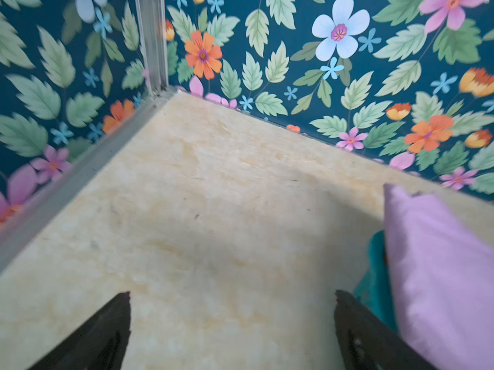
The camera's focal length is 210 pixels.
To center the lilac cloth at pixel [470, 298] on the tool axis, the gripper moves 17.0 cm right and 5.3 cm down.
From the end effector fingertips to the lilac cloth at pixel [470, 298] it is 18.2 cm.
